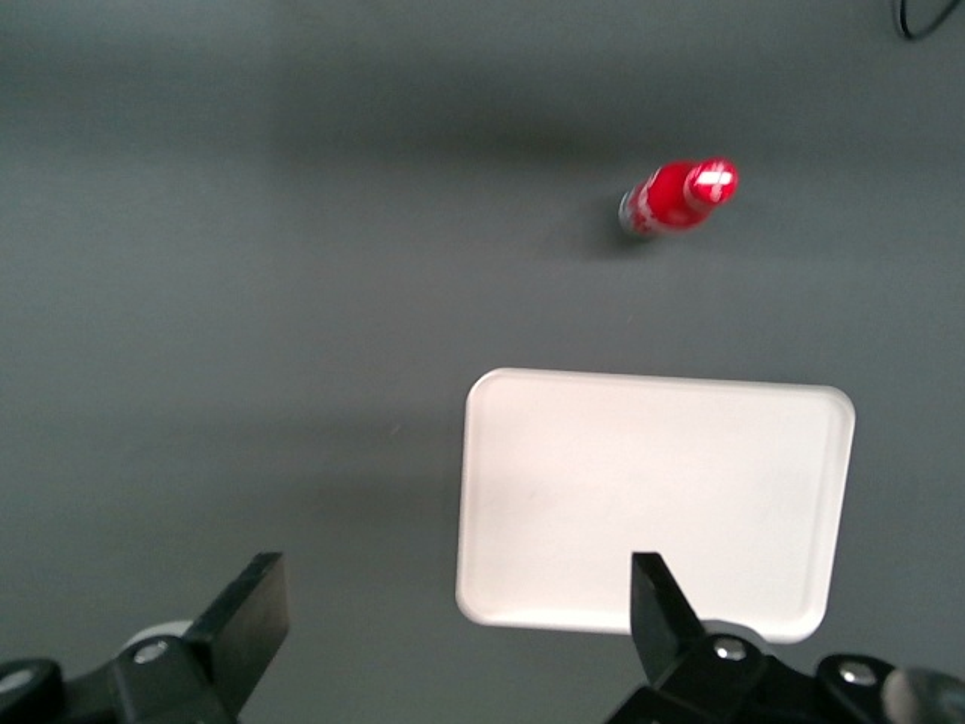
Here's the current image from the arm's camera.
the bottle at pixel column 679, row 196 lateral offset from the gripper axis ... Right: 138 millimeters
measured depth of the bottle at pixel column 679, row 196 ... 396 millimeters
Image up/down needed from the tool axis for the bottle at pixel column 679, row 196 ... Up
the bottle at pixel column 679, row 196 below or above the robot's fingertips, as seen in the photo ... Above
